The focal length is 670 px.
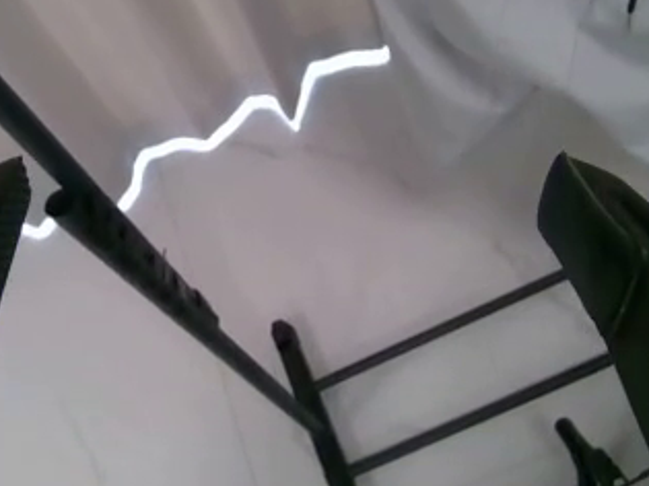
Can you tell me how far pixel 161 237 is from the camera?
135.8 cm

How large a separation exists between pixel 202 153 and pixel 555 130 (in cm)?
69.5

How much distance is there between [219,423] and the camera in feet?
3.79

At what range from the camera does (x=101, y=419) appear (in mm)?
1203

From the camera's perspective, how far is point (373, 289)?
47.68 inches

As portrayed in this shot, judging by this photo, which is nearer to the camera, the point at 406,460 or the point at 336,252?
the point at 406,460

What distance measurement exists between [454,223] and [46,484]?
86.4 cm

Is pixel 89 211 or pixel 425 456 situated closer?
pixel 89 211

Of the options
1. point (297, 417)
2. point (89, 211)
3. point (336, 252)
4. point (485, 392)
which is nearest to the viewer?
point (89, 211)

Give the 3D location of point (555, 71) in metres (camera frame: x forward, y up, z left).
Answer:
(0.592, 0.147, -0.194)

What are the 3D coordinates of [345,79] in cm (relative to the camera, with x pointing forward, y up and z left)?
(142.8, 34.9, -4.2)

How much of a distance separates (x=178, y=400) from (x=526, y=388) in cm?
57.4

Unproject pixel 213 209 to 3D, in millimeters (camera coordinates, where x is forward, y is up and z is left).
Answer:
(1363, 69, 229)

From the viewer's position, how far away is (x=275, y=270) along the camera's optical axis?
127.1cm

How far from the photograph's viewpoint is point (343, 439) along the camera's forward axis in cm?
110.4

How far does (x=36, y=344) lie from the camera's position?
51.31 inches

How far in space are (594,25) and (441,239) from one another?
690 millimetres

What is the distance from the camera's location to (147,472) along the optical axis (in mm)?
1140

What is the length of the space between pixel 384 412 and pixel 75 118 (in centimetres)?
80.1

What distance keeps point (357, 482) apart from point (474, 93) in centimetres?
65.8

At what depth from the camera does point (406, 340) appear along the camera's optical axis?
45.45 inches

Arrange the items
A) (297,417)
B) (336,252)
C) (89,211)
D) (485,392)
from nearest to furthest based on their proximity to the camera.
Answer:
(89,211) → (297,417) → (485,392) → (336,252)
